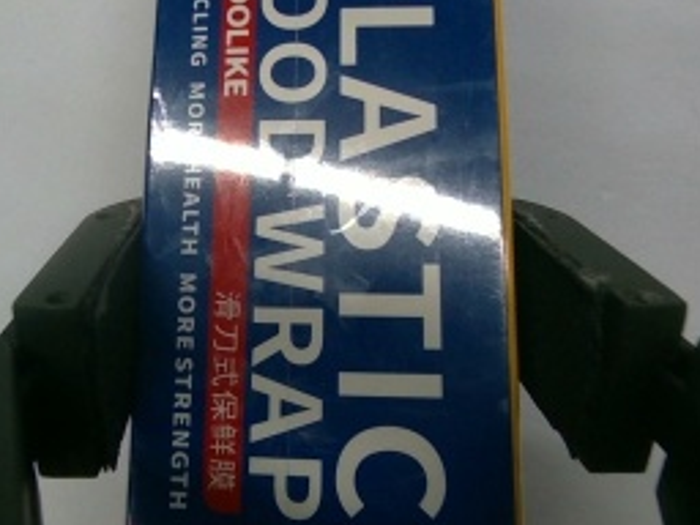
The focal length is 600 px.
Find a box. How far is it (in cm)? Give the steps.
Position in the image: (324, 425)
Edge pixels: (146, 221), (504, 221)
Apparent span = 504 − 146 = 358 px
Physical span ≈ 5.1 cm
Distance from the camera = focal length × physical span ÷ apparent span = 600 × 5.1 ÷ 358 = 8.5 cm
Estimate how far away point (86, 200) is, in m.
0.144
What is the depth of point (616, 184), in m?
0.135
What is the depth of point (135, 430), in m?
0.079
